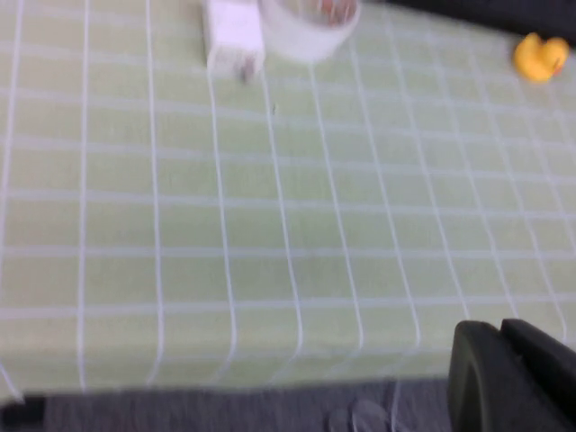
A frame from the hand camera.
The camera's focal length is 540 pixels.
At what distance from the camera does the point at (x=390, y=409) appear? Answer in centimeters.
123.1 centimeters.

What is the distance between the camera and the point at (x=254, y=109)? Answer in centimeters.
45.7 centimeters.

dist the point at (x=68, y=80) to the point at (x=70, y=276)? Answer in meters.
0.157 meters.

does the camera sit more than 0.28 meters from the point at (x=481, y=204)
Yes.

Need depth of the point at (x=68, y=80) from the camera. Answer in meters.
0.411 meters.

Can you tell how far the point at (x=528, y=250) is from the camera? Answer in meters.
0.485 meters.

